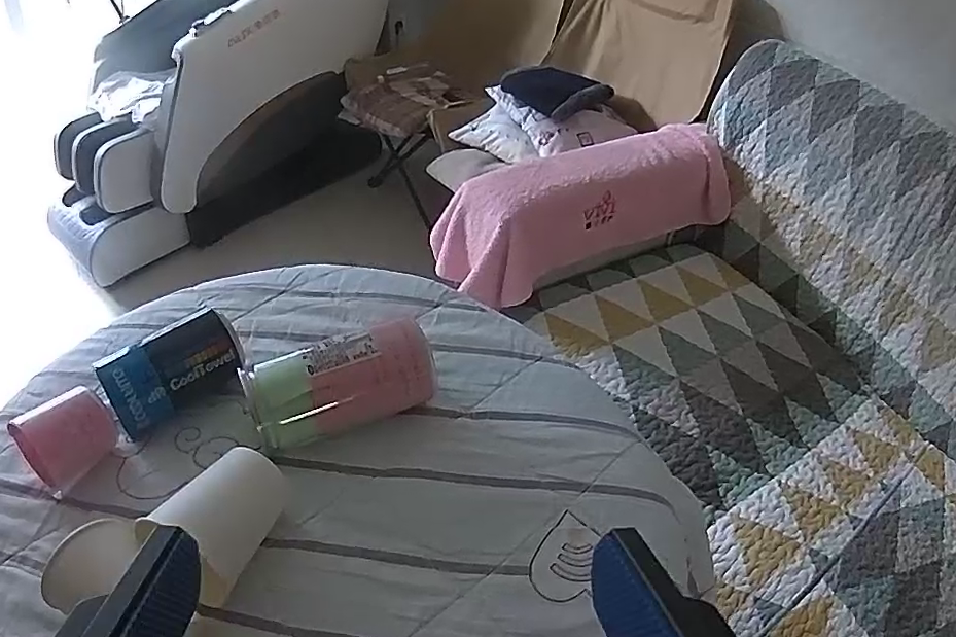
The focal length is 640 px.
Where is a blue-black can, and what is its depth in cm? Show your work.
Position in the image: (184, 362)
Opposite edges: (154, 335), (191, 404)
Apparent span = √((191 − 154)² + (404 − 335)²) = 78 px
Real span ≈ 6.0 cm
Distance = focal length × real span / apparent span = 640 × 6.0 / 78 = 49.2 cm
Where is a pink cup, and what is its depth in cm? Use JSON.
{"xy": [64, 437], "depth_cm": 41.3}
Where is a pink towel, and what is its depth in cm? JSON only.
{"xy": [533, 218], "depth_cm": 98.2}
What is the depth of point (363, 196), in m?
2.119
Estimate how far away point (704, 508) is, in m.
0.777
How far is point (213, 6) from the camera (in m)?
1.976
